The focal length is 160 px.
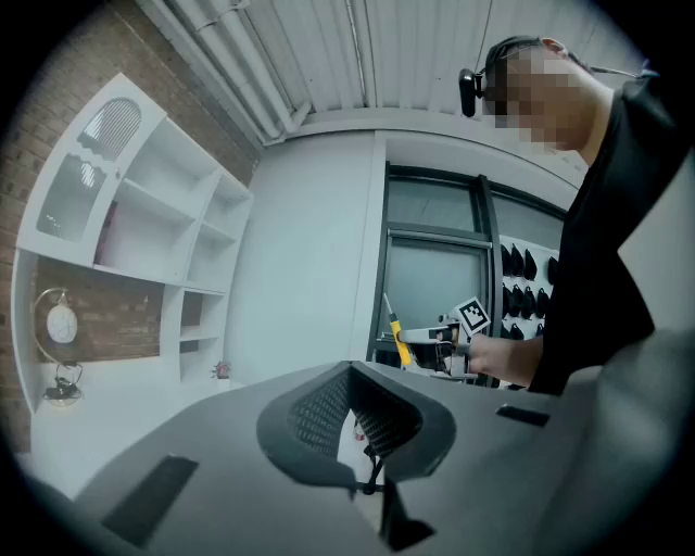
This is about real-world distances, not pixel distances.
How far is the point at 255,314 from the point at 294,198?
876 millimetres

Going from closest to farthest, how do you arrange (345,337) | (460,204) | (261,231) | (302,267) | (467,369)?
(467,369) < (345,337) < (302,267) < (261,231) < (460,204)

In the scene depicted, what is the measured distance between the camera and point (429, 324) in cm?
111.0

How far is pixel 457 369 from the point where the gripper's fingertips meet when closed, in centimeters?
29.2

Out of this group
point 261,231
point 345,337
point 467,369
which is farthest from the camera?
point 261,231

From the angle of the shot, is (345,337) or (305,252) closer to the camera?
(345,337)

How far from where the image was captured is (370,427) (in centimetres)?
7.8

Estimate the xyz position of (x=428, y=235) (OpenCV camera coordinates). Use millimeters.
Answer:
(620, -335, 1153)

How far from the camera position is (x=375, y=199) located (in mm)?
991

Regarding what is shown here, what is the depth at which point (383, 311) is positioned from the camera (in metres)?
1.147

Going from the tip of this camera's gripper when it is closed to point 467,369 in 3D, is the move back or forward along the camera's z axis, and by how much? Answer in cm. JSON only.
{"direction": "forward", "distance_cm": 14.6}

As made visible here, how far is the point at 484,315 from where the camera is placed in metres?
0.272

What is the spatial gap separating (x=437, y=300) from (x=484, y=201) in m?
1.012

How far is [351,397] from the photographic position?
99mm

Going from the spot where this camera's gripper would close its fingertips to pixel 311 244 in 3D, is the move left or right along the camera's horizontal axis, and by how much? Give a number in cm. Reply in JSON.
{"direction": "left", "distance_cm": 23.9}

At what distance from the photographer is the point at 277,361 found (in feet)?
2.969

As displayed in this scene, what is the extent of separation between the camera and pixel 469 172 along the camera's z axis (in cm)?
120.0

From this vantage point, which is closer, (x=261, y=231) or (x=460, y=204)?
(x=261, y=231)

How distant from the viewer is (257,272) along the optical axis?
1.044 metres

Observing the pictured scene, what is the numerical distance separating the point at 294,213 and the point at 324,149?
684 millimetres

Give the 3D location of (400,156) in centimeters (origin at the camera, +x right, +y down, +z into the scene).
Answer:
(49.0, -113.6, 127.2)

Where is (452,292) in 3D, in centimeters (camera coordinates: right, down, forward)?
(80.2, 10.7, 112.2)

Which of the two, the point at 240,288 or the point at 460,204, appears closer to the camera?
the point at 240,288

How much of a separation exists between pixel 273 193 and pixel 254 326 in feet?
3.355

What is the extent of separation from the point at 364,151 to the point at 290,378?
150.1 centimetres

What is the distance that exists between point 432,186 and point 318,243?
1325 millimetres

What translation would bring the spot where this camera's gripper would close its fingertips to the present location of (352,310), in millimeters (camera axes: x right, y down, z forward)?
(19, 121, 784)
